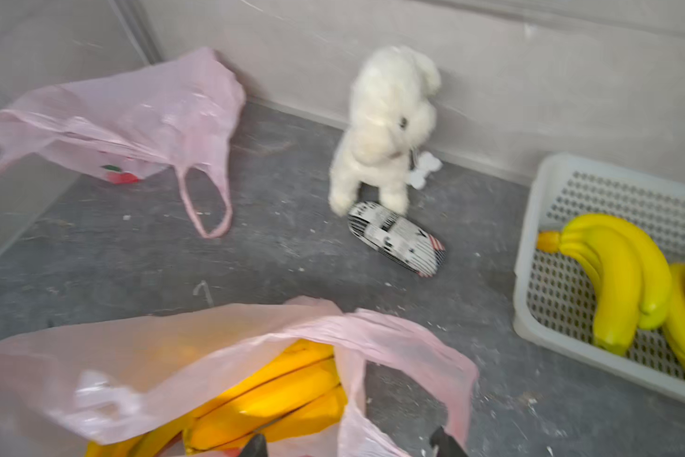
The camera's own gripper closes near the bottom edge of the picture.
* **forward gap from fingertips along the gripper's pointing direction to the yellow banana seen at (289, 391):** 18.5 cm
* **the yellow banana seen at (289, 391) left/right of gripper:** Left
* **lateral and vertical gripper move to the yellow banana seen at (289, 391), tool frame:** Left 7.4 cm / down 17.5 cm
